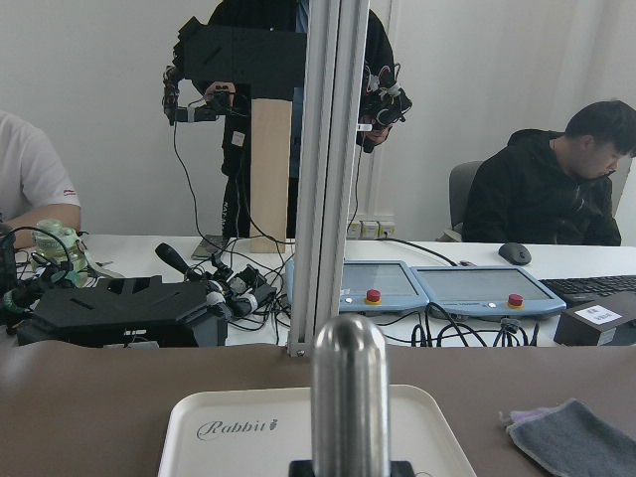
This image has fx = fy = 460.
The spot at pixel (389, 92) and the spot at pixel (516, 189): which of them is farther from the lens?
the spot at pixel (516, 189)

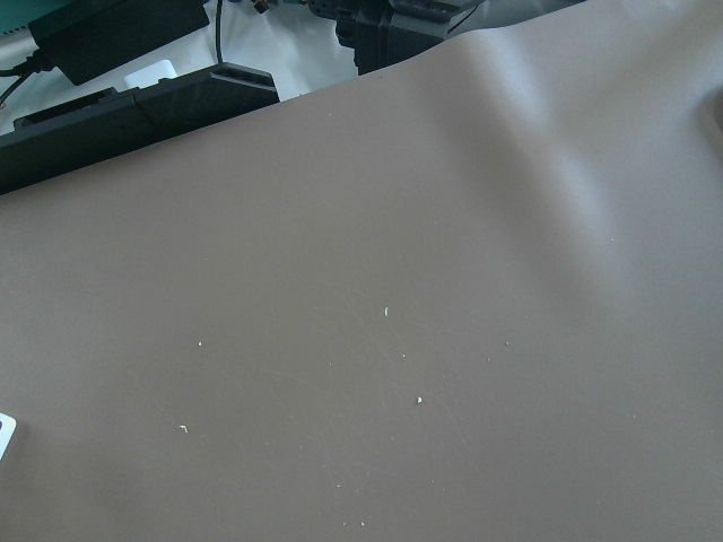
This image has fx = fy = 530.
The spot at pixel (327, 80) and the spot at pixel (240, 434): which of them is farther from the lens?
the spot at pixel (327, 80)

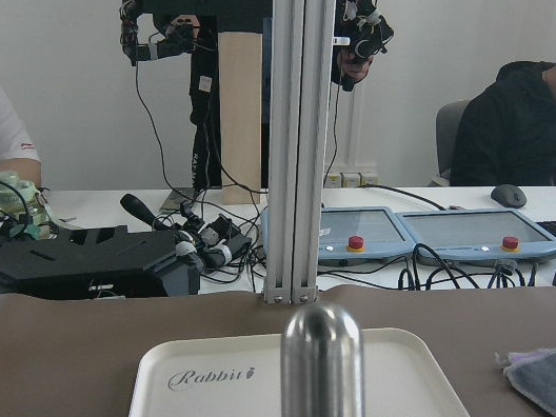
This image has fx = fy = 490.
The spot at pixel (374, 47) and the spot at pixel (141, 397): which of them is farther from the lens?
the spot at pixel (374, 47)

